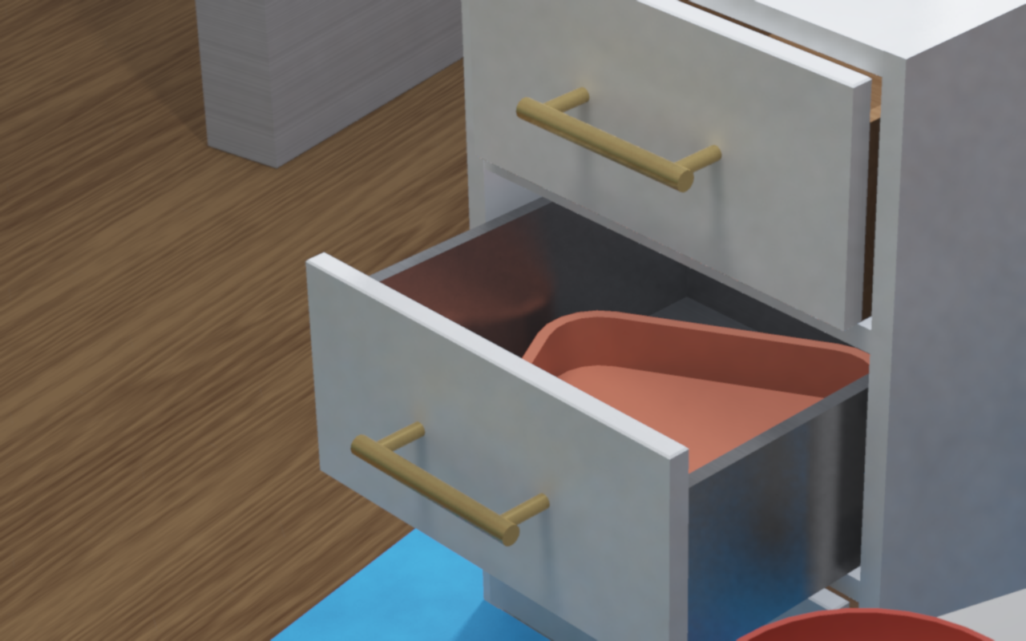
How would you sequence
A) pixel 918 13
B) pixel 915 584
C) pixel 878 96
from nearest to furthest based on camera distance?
1. pixel 918 13
2. pixel 915 584
3. pixel 878 96

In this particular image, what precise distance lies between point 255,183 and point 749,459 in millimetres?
2234

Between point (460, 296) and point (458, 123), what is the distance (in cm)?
213.4

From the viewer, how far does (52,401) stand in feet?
10.021

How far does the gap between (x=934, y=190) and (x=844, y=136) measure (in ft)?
0.173

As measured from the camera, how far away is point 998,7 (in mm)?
1271

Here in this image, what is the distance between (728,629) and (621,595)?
2.21 inches

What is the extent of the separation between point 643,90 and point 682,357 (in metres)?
0.223

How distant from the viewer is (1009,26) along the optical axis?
1.273 metres

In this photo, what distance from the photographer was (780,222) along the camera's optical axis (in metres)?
1.309

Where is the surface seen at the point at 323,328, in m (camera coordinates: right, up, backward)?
(-0.094, -0.004, -1.419)

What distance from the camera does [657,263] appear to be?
158.4cm

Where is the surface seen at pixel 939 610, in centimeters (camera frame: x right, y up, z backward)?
(21.1, -14.4, -141.5)

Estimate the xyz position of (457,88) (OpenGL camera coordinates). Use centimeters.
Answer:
(-7.2, 29.9, -369.0)

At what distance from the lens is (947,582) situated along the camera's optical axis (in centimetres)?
141.0

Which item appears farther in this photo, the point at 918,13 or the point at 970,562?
the point at 970,562

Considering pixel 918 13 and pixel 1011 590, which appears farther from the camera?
pixel 1011 590

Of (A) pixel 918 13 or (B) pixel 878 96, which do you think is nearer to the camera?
(A) pixel 918 13

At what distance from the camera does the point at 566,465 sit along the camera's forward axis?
4.289 feet

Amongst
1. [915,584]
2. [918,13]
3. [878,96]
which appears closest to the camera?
[918,13]

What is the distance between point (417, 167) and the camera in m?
3.501

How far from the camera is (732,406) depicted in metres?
1.506

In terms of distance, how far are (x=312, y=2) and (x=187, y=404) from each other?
0.644m
